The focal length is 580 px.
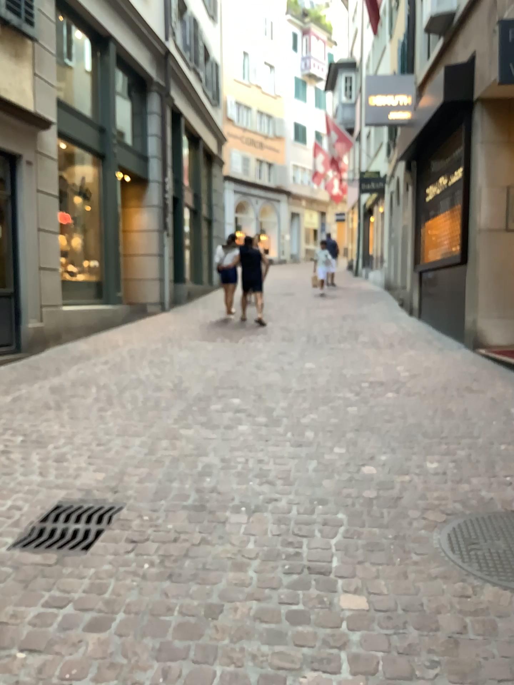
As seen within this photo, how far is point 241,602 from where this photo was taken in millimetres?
2098

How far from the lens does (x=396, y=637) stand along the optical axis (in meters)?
1.90

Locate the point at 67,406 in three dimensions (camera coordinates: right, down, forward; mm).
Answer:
(-1499, 570, 4605)

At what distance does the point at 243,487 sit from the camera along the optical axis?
309 centimetres

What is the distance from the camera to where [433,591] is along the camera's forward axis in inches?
83.8

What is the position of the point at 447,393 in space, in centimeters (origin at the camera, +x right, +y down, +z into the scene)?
(160, 49, 486)

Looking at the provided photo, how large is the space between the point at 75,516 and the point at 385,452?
1835mm

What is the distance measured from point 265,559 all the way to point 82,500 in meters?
1.13

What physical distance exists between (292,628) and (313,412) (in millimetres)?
2552

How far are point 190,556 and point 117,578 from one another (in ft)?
0.99

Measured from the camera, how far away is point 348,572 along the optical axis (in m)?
2.26

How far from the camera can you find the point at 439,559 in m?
2.35

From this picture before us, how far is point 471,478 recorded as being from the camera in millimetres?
3145

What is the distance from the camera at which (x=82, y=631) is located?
1.96 meters

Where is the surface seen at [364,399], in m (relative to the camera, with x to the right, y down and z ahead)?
(0.89, 0.52, 4.78)

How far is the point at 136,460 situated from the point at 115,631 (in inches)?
63.2

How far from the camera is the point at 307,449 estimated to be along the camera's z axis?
364cm
